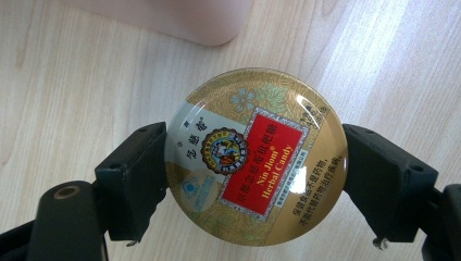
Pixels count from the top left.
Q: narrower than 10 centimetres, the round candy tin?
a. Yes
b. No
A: a.
